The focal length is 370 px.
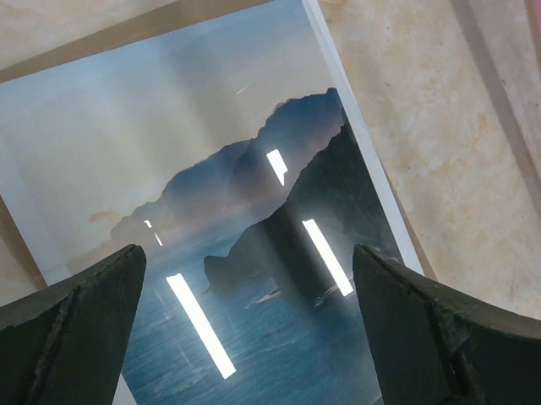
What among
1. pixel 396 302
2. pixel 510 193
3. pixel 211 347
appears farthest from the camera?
pixel 510 193

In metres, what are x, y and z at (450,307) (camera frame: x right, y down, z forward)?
(0.041, 0.024, 0.085)

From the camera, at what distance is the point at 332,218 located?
0.337 meters

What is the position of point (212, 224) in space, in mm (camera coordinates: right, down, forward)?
(-47, 18, 295)

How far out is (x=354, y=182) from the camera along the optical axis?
1.135ft

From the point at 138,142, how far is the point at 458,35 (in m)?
0.351

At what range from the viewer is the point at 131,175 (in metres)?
0.273

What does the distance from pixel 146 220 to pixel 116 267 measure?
17.0cm

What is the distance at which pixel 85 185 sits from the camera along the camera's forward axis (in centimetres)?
26.1

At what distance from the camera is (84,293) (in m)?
0.091

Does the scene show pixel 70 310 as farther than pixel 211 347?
No

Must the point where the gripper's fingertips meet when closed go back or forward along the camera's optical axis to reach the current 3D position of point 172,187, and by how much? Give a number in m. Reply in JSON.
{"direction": "forward", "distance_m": 0.135}

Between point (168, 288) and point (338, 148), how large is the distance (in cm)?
19.4

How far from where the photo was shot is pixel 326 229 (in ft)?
1.097

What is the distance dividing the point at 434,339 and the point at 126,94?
265 millimetres

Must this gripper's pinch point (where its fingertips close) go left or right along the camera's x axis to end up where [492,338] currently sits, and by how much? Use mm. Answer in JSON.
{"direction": "right", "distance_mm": 49}

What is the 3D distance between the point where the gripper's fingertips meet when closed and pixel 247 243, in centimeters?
15.8

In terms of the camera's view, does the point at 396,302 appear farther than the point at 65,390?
Yes

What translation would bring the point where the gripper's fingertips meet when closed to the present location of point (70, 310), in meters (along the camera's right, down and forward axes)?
(-0.038, 0.006, -0.065)

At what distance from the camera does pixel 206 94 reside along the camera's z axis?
296 mm

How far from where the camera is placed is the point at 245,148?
0.307m

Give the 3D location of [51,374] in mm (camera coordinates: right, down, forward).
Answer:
(-48, 38, 76)

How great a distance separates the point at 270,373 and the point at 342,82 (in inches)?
10.57

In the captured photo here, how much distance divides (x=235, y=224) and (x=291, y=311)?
0.300 ft

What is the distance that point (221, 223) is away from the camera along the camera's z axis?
11.73 inches

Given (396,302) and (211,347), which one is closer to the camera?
(396,302)

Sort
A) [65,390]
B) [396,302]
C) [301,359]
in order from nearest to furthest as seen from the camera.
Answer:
[65,390]
[396,302]
[301,359]
